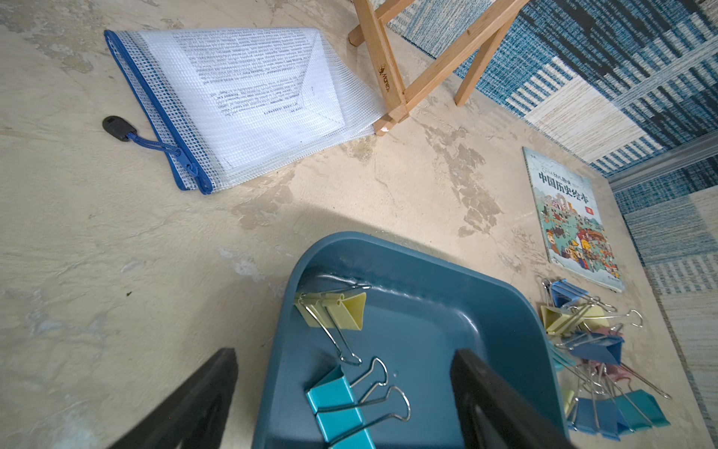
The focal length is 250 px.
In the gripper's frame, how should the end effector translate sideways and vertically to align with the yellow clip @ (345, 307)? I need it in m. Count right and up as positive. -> [-0.002, -0.037]
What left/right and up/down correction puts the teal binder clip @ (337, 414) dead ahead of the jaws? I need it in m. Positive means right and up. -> [-0.007, -0.106]
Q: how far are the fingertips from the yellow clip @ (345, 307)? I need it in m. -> 0.072
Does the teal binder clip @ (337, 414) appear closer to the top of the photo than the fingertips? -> no
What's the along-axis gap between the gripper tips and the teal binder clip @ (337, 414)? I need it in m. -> 0.036
